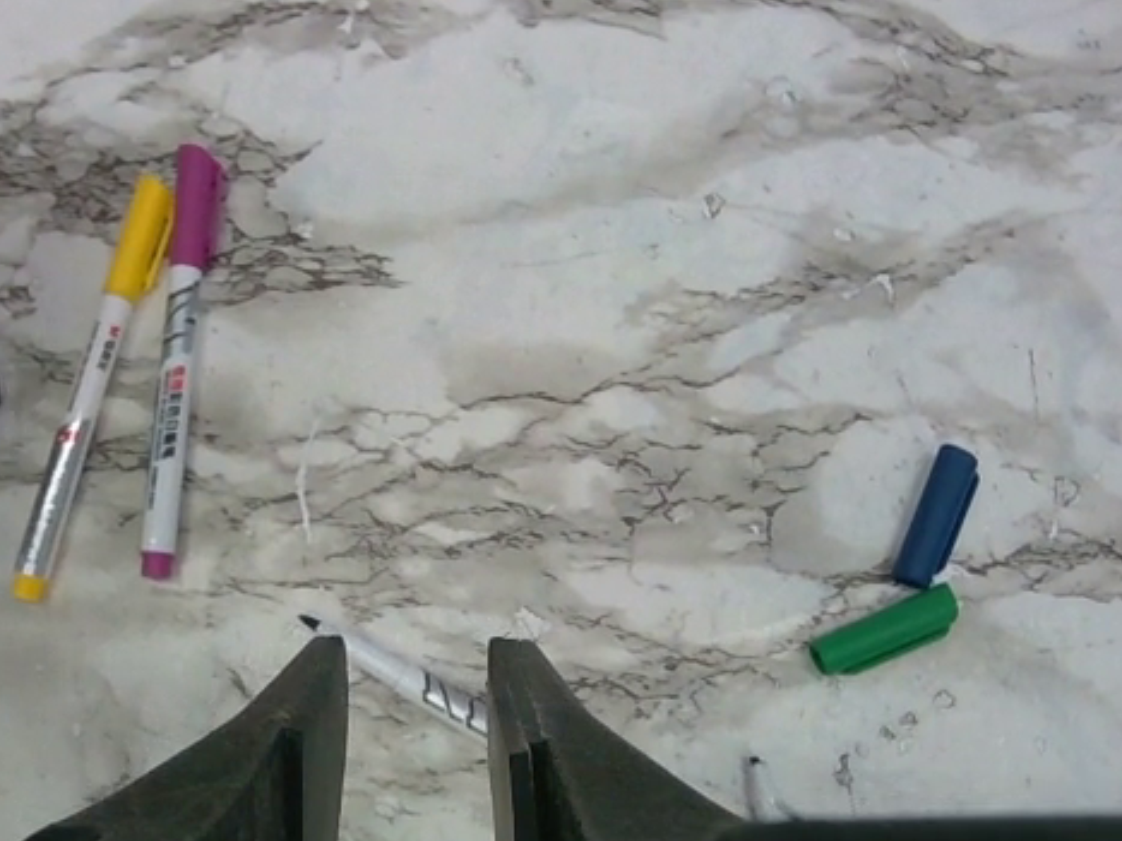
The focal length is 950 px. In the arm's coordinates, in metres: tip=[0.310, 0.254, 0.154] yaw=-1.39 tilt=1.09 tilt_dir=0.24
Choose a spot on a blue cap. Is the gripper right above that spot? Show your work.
Blue cap: at (955, 469)
Spot straight below the gripper: (484, 696)
Gap right in the picture ≈ 0.137 m
Gap up in the picture ≈ 0.061 m
Picture right, in the arm's axes = (cos(yaw), sin(yaw)) = (cos(-1.39), sin(-1.39)) = (0.180, -0.984)
Picture up, in the arm's axes = (-sin(yaw), cos(yaw)) = (0.984, 0.180)
Move = gap right · picture right + gap up · picture up = 0.137 · (0.180, -0.984) + 0.061 · (0.984, 0.180) = (0.085, -0.124) m
Goal = tip + move = (0.310, 0.254) + (0.085, -0.124) = (0.395, 0.130) m
Length of the move = √(0.085² + (-0.124)²) = 0.150 m
Lined up (within 0.02 m)? 0.150 ≥ 0.02, so no
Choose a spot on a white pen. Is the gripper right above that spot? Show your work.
White pen: at (464, 710)
Spot straight below the gripper: (484, 696)
Gap right in the picture ≈ -0.006 m
Gap up in the picture ≈ -0.004 m
Picture right, in the arm's axes = (cos(yaw), sin(yaw)) = (cos(-1.39), sin(-1.39)) = (0.180, -0.984)
Picture up, in the arm's axes = (-sin(yaw), cos(yaw)) = (0.984, 0.180)
Move = gap right · picture right + gap up · picture up = -0.006 · (0.180, -0.984) + (-0.004) · (0.984, 0.180) = (-0.005, 0.005) m
Goal = tip + move = (0.310, 0.254) + (-0.005, 0.005) = (0.305, 0.259) m
Length of the move = √((-0.005)² + 0.005²) = 0.007 m
Lined up (within 0.02 m)? 0.007 < 0.02, so yes
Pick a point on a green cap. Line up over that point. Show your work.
Green cap: at (923, 618)
Spot straight below the gripper: (484, 696)
Gap right in the picture ≈ 0.124 m
Gap up in the picture ≈ 0.019 m
Picture right, in the arm's axes = (cos(yaw), sin(yaw)) = (cos(-1.39), sin(-1.39)) = (0.180, -0.984)
Picture up, in the arm's axes = (-sin(yaw), cos(yaw)) = (0.984, 0.180)
Move = gap right · picture right + gap up · picture up = 0.124 · (0.180, -0.984) + 0.019 · (0.984, 0.180) = (0.041, -0.119) m
Goal = tip + move = (0.310, 0.254) + (0.041, -0.119) = (0.351, 0.135) m
Length of the move = √(0.041² + (-0.119)²) = 0.126 m
Lined up to begin with (within 0.02 m)? 0.126 ≥ 0.02, so no
